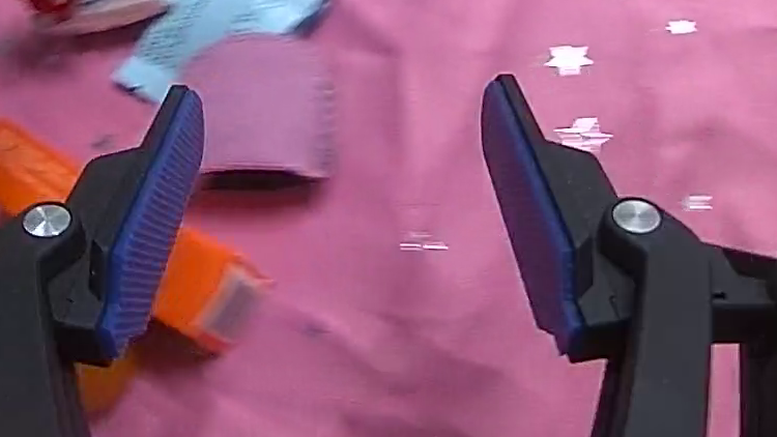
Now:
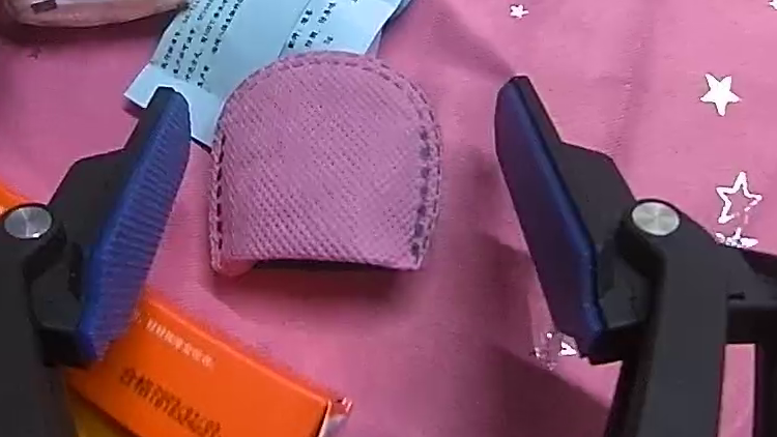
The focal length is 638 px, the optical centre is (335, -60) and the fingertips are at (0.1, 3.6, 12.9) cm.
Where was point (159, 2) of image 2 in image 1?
[145, 9]
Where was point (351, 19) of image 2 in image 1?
[276, 14]
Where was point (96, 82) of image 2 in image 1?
[96, 70]
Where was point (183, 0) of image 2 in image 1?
[163, 7]
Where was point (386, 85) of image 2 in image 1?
[296, 52]
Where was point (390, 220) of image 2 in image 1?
[293, 141]
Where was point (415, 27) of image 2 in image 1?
[331, 23]
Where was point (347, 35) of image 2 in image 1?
[274, 25]
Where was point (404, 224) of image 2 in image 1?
[305, 149]
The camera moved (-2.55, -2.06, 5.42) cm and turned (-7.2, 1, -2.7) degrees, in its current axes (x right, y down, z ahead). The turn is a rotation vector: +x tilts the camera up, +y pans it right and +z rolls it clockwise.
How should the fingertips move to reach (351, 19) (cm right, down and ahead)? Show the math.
Same point in image 1: (276, 14)
Lens distortion: small
Corrected for the turn = (276, 14) rotated by (7.2, -1, 2.7) degrees = (264, -70)
Parallax in y = -70 - 19 = -89 px
Pixels from centre = -70 - (-60) = -10 px
Depth = (focal length * move down - pixels from centre * move ahead) / parallax = (638 * (-2.06) - (-10) * 5.42) / (-89) = (-1314.28 - (-54.2)) / (-89) = -1260.08 / (-89) = 14.2 cm
Right of the camera = (x - centre x) * depth / focal length = (351 - 335) * 14.2 / 638 = 0.4 cm
Down from the camera = (y - centre y) * depth / focal length = (19 - (-60)) * 14.2 / 638 = 1.8 cm
Offset = (right, down, depth) - fingertips = (0.4, 1.8, 14.2) - (0.1, 3.6, 12.9) = (0.3, -1.8, 1.3) cm
Is that point where the fingertips would close? no
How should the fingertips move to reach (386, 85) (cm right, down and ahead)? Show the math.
Same point in image 1: (296, 52)
Lens distortion: small
Corrected for the turn = (296, 52) rotated by (7.2, -1, 2.7) degrees = (282, -31)
Parallax in y = -31 - 85 = -116 px
Pixels from centre = -31 - (-60) = 29 px
Depth = (focal length * move down - pixels from centre * move ahead) / parallax = (638 * (-2.06) - 29 * 5.42) / (-116) = (-1314.28 - 157.18) / (-116) = -1471.46 / (-116) = 12.7 cm
Right of the camera = (x - centre x) * depth / focal length = (386 - 335) * 12.7 / 638 = 1.0 cm
Down from the camera = (y - centre y) * depth / focal length = (85 - (-60)) * 12.7 / 638 = 2.9 cm
Offset = (right, down, depth) - fingertips = (1.0, 2.9, 12.7) - (0.1, 3.6, 12.9) = (0.9, -0.7, -0.2) cm
Is that point where the fingertips would close? yes
